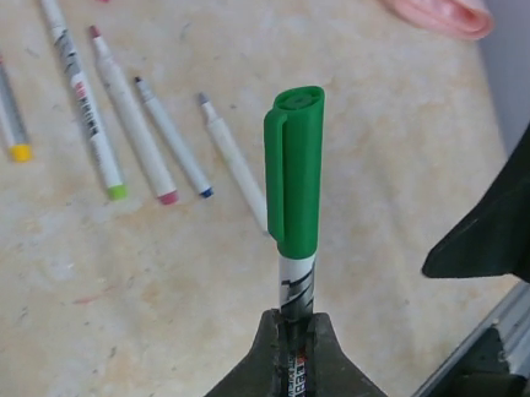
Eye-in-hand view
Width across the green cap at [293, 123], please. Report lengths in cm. Approx. 1.3cm.
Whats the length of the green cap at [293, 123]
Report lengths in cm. Approx. 4.1cm.
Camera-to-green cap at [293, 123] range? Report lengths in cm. Approx. 10.4cm.
